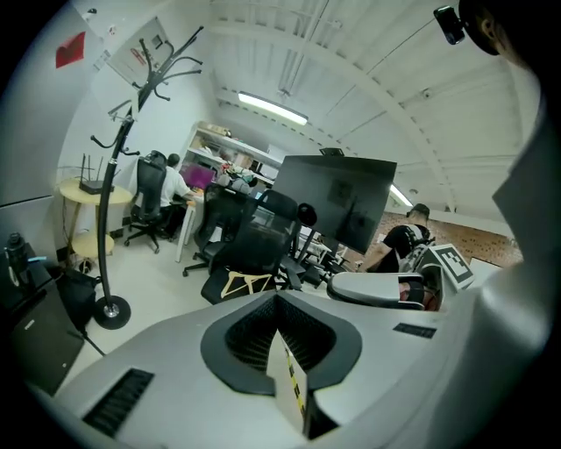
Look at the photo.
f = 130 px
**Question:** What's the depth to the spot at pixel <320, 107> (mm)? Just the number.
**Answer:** 1828

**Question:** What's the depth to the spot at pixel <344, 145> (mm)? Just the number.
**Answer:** 2596

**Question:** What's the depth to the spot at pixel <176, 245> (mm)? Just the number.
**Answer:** 1627

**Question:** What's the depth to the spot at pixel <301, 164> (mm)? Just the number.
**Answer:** 1388

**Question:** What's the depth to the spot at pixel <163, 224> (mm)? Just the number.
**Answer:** 1353

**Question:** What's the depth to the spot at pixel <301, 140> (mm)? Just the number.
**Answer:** 2962

